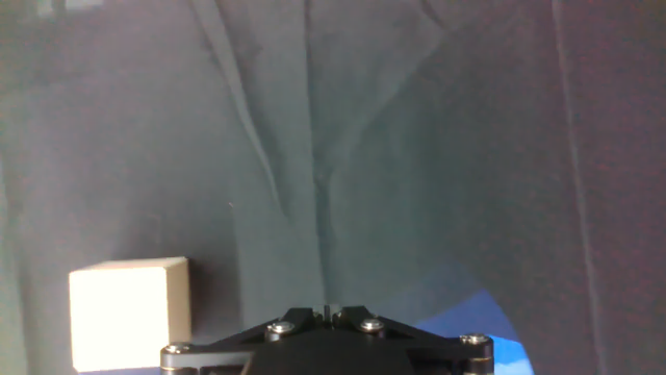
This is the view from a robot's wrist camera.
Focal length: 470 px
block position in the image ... column 127, row 311
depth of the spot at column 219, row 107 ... 37 centimeters.
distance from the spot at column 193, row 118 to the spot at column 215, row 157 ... 4 centimeters.
